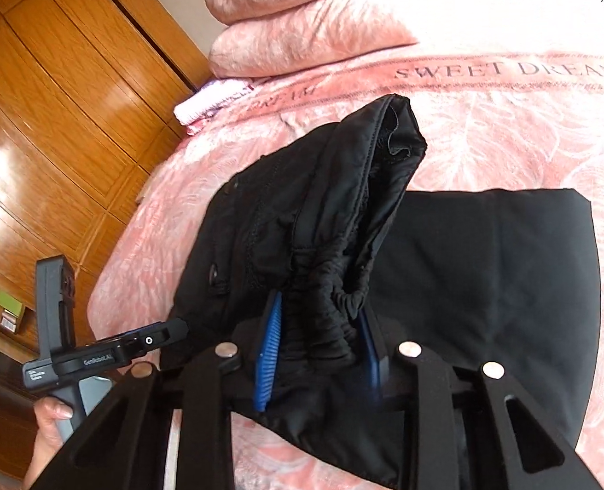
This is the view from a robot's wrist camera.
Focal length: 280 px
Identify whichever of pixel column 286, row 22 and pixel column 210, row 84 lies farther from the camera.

pixel column 210, row 84

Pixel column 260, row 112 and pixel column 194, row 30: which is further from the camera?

pixel column 194, row 30

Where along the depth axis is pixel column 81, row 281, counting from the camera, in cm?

about 130.1 centimeters

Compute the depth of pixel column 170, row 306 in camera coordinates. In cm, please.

about 38.2 centimeters

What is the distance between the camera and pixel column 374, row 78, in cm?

about 41.8 centimeters

